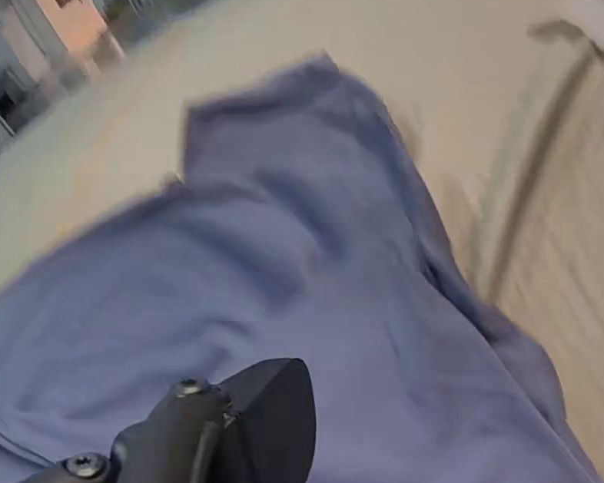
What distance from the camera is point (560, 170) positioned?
21.5 cm

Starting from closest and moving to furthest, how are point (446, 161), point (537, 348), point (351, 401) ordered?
point (537, 348) < point (351, 401) < point (446, 161)

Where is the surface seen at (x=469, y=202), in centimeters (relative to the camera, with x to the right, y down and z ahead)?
(9.7, -2.2, 24.0)

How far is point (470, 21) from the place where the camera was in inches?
14.08

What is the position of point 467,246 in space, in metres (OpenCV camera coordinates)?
(0.089, 0.004, 0.225)

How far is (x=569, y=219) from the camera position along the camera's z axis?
0.198 metres

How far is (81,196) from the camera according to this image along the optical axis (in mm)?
587

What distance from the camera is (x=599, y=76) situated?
9.22 inches

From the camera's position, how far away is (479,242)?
0.220 meters

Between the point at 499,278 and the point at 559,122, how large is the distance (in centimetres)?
11.7

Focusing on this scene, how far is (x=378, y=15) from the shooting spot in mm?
459

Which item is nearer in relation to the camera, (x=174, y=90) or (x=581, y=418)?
(x=581, y=418)

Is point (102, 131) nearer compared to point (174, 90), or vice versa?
point (174, 90)

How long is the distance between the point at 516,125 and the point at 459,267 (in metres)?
0.109

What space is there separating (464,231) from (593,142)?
0.322 ft

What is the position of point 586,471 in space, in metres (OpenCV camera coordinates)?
(0.099, 0.095, 0.130)

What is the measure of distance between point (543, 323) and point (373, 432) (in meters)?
0.093

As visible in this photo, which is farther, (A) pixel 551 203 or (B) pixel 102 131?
(B) pixel 102 131

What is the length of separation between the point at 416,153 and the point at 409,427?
18.4cm

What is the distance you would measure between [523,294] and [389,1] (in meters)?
0.426

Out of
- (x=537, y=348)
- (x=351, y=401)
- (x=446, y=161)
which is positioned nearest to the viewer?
(x=537, y=348)

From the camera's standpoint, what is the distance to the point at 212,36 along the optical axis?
29.89 inches

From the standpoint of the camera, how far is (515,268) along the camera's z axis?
0.664 feet
